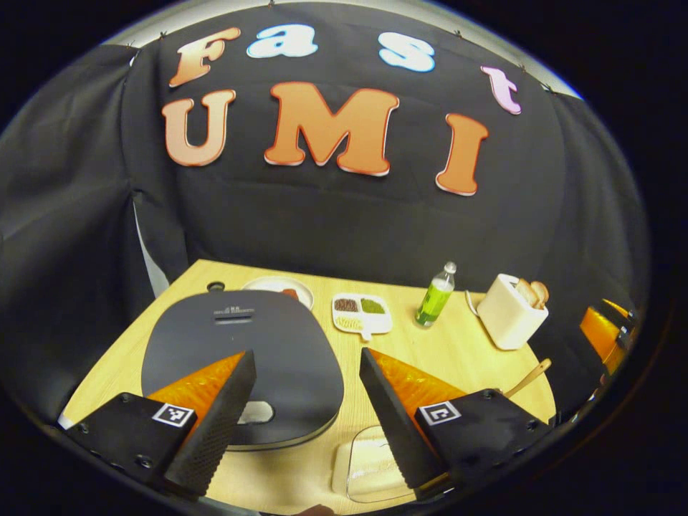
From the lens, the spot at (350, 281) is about 770 mm away.
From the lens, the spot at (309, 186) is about 627 mm away.
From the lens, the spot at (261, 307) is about 297 mm away.
